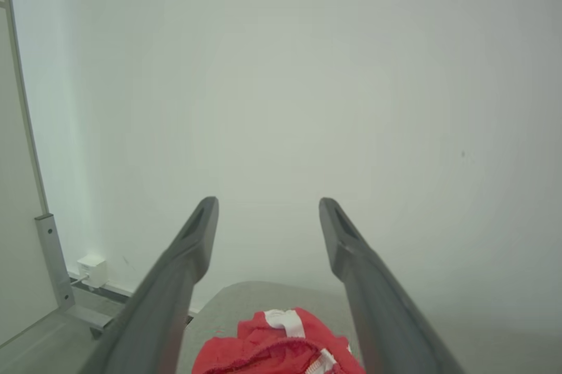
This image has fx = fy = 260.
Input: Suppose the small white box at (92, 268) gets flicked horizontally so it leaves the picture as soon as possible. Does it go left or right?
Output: left
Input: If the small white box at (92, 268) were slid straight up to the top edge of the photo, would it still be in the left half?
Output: yes
